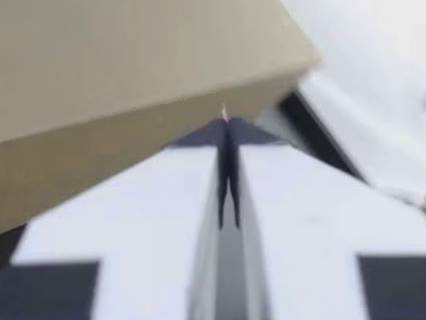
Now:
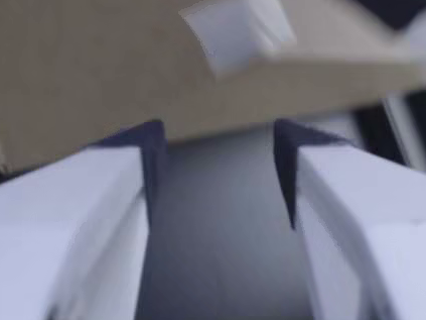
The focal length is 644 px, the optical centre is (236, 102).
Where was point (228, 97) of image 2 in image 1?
[12, 182]
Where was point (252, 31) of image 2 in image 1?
out of view
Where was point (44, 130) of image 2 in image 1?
out of view
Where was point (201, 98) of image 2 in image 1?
out of view
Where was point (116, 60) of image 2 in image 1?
out of view
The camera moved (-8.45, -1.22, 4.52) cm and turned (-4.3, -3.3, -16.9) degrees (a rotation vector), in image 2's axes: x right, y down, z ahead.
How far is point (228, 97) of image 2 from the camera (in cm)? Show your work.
Same point in image 1: (12, 182)
Lens distortion: small
Corrected for the turn = (12, 182) rotated by (4.3, 3.3, 16.9) degrees = (47, 71)
Parallax in x = 47 - 228 = -181 px
Pixels from centre = 47 - 236 = -189 px
Depth = (focal length * move right - pixels from centre * move ahead) / parallax = (644 * (-8.45) - (-189) * 4.52) / (-181) = (-5441.8 - (-854.28)) / (-181) = -4587.52 / (-181) = 25.3 cm
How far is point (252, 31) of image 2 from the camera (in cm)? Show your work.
Same point in image 1: out of view, so can't triangulate
Depth ≈ 18.6 cm
